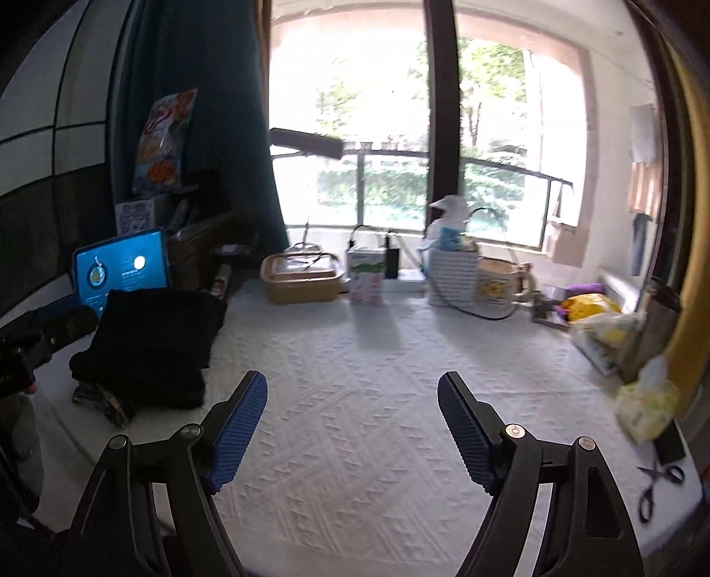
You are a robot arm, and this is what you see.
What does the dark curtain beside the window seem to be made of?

Fabric

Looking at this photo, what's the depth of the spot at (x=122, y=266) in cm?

~41.9 cm

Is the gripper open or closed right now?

The gripper is open, with a wide gap between its two fingers.

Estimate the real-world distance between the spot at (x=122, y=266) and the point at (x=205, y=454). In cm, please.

~57.6 cm

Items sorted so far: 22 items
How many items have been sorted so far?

22 items

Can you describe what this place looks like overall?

A table with a white patterned covering stands in front of a large bright window, with greenery and a railing visible outside. Folded black cloth and a lit blue screen are on the left, various containers line the back, and bags and a pair of scissors are on the right. Two dark gripper fingers reach in from the bottom of the view.

